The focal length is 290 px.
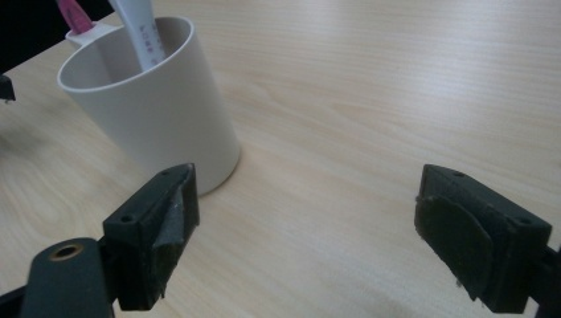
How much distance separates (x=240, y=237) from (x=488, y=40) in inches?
10.68

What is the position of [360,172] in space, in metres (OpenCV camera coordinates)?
(0.053, 0.009, 0.189)

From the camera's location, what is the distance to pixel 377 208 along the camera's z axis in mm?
170

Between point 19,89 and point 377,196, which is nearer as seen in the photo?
point 377,196

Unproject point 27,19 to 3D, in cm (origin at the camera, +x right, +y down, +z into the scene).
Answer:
(-46.1, -25.4, 52.2)

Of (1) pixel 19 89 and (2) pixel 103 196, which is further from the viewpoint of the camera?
(1) pixel 19 89

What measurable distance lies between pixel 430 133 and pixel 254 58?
0.651 ft

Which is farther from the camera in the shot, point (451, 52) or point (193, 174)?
point (451, 52)

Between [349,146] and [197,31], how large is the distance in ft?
0.986

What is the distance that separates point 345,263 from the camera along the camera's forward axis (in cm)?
15.3

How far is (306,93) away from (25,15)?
58.8cm

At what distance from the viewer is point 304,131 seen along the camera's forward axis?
224 mm

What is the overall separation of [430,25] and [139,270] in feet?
1.081

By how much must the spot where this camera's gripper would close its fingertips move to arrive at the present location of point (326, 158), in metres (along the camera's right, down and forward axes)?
(0.024, -0.007, 0.091)

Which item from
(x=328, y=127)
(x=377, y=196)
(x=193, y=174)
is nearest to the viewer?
(x=193, y=174)

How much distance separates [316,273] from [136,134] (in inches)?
4.73

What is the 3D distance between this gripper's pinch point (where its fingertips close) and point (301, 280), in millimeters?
70

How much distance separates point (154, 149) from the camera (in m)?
0.162

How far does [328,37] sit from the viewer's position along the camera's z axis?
0.312 meters

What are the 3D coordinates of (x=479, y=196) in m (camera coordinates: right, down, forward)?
(0.050, 0.010, 0.072)

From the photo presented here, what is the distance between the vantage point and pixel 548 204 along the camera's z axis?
0.496 feet

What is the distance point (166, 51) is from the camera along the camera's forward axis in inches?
7.28

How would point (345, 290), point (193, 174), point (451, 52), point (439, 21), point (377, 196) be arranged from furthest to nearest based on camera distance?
point (439, 21), point (451, 52), point (377, 196), point (345, 290), point (193, 174)

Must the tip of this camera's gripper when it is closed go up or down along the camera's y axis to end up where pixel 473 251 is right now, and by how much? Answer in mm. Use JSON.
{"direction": "down", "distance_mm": 17}

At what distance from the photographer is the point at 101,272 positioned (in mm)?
55

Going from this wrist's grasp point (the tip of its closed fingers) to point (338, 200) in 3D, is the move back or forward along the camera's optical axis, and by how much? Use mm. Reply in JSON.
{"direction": "forward", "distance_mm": 66}

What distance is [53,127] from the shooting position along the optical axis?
0.306m
